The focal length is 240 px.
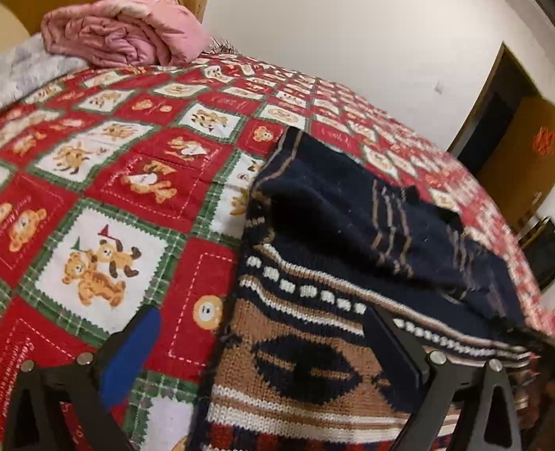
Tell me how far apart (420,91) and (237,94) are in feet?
6.754

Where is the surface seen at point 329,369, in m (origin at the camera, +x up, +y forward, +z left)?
(-0.076, 0.110, -0.029)

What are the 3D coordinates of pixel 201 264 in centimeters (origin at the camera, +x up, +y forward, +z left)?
(-2.4, 14.4, 4.8)

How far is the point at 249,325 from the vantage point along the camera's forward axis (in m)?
0.113

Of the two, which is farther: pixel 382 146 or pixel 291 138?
pixel 382 146

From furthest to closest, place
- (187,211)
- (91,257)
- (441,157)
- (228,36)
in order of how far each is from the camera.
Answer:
(228,36)
(441,157)
(187,211)
(91,257)

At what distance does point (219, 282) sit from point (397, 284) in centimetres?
14.5

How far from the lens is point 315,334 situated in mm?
125

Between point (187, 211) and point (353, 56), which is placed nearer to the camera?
point (187, 211)

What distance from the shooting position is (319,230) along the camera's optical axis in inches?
6.54

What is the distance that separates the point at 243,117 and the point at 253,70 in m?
0.491

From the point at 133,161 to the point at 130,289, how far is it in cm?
13.1

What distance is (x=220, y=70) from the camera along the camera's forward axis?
1.682 feet

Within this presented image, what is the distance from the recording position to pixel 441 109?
5.551 feet

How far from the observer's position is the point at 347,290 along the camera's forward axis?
15.5 centimetres

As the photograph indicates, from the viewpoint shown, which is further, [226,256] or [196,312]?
[226,256]

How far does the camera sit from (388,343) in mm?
82

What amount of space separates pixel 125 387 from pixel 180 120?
304mm

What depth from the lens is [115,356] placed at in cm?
5.9

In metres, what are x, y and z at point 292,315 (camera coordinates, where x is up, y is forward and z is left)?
(-0.051, 0.130, -0.009)

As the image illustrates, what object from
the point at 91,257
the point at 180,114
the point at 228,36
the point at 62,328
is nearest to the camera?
the point at 62,328

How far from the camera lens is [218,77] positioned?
493 millimetres

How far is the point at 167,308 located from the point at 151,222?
0.065m
